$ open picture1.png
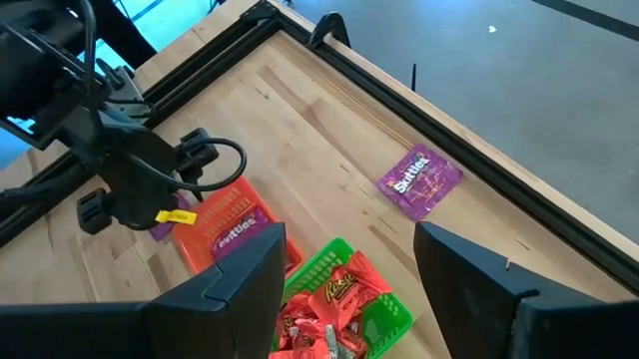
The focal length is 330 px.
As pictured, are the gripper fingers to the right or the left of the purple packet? Left.
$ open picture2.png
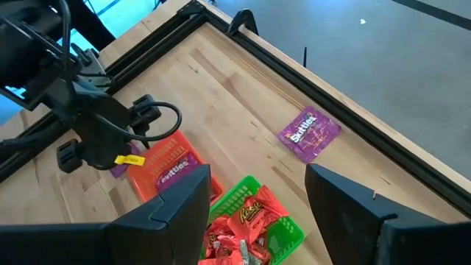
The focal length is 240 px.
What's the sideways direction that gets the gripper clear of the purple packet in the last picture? Left.
